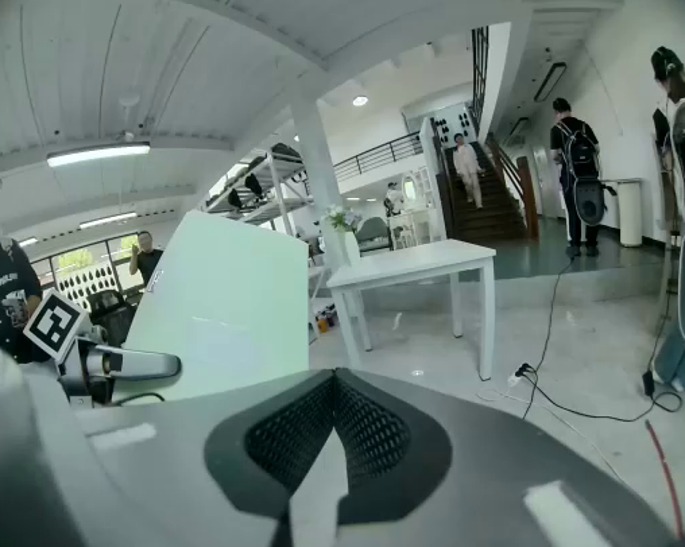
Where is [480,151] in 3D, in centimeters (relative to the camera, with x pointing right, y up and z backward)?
(422.7, 372.0, -499.7)

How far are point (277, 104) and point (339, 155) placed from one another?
6.186 meters

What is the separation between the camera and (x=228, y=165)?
9.574 ft

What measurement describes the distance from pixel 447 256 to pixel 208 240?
0.948 m

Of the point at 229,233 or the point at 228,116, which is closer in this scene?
the point at 229,233

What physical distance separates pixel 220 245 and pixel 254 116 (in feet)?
10.102

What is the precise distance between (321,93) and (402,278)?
2.402 metres

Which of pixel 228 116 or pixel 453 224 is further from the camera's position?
pixel 453 224

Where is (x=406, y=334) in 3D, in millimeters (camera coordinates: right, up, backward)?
(558, -534, -1695)

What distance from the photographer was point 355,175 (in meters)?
7.460

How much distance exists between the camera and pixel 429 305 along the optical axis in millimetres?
2128

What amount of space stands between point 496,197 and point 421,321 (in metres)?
3.598

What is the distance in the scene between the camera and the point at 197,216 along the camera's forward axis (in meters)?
0.309

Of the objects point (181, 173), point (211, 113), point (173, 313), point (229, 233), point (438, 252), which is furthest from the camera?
point (181, 173)

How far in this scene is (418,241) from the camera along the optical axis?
3704mm

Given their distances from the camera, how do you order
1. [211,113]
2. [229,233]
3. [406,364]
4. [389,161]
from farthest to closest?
[389,161], [211,113], [406,364], [229,233]

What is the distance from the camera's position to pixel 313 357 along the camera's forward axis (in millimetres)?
1681

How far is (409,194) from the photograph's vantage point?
13.792ft

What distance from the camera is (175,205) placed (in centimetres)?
444.6

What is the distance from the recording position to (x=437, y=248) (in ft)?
3.800

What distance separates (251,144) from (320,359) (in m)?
2.942

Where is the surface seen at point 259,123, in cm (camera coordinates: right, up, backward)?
(-110.4, 202.0, -225.2)
